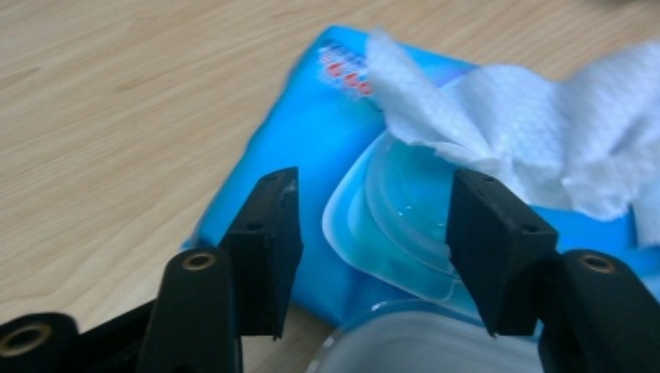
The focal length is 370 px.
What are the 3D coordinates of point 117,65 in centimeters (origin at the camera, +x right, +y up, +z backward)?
(-14.2, 8.1, -25.0)

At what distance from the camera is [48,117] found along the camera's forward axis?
228 millimetres

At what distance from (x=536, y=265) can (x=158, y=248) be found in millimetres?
166

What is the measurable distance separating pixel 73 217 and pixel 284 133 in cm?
11.6

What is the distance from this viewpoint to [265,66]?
243 mm

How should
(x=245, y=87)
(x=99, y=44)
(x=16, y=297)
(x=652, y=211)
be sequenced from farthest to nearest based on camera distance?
1. (x=99, y=44)
2. (x=245, y=87)
3. (x=16, y=297)
4. (x=652, y=211)

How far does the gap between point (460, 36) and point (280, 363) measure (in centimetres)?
23.1

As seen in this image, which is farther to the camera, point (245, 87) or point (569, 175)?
point (245, 87)

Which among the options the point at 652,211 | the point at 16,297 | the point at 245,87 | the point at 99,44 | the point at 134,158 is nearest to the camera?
the point at 652,211

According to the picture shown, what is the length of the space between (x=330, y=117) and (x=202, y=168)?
75mm

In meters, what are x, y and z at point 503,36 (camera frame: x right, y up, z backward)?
(0.120, 0.104, -0.250)

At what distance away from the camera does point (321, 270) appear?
0.15 m

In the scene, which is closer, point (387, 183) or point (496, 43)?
point (387, 183)

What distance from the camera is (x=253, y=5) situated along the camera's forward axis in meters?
0.28

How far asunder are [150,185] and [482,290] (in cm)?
17.7

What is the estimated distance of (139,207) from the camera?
192 mm

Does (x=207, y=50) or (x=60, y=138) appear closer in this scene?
(x=60, y=138)

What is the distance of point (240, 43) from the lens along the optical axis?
256 mm

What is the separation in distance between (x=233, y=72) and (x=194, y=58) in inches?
1.26

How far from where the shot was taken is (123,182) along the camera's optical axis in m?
0.20

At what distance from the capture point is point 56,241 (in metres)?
0.18

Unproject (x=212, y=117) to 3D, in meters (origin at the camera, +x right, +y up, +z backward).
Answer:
(-0.070, 0.041, -0.222)

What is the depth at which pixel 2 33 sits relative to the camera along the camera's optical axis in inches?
10.73
